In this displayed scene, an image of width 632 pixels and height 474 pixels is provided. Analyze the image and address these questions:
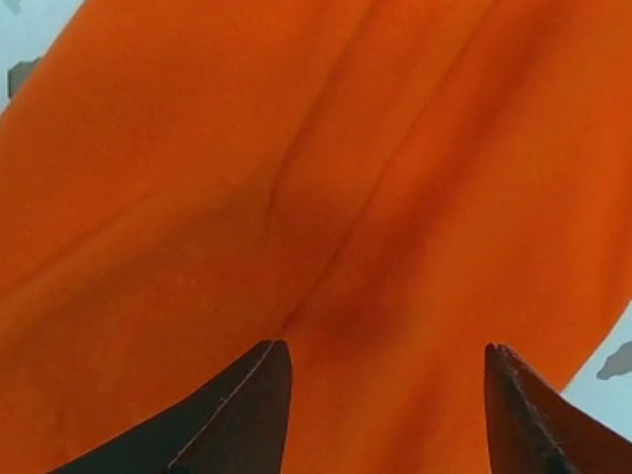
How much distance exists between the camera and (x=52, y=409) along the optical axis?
18.3cm

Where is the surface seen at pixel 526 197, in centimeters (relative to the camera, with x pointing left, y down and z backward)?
(-5.9, -1.1, -18.9)

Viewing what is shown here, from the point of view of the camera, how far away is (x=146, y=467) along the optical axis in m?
0.085

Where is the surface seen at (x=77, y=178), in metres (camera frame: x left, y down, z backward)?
(0.055, -0.014, -0.171)

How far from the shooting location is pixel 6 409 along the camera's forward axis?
181 millimetres

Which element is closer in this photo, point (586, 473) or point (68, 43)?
point (586, 473)

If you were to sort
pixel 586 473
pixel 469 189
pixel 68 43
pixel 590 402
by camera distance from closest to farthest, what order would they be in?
1. pixel 586 473
2. pixel 68 43
3. pixel 469 189
4. pixel 590 402

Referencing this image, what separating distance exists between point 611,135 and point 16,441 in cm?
17.6

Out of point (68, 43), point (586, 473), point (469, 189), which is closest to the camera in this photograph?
point (586, 473)

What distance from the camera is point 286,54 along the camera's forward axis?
173mm

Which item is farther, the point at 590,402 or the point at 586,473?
the point at 590,402

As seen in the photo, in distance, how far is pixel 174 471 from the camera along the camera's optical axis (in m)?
0.084

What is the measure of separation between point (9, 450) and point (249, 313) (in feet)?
0.218

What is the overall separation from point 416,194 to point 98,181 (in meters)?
0.080

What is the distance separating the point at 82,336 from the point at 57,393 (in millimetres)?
16

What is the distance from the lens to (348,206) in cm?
18.9

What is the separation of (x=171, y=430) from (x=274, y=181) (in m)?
0.093

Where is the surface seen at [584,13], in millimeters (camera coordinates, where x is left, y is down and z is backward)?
(-72, -60, -177)

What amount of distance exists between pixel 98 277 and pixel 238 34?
0.223 feet

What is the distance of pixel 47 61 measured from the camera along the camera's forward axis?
0.168 meters

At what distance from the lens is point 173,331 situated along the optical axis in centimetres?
18.6

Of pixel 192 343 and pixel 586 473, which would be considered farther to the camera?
pixel 192 343

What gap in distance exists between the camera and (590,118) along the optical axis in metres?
0.184
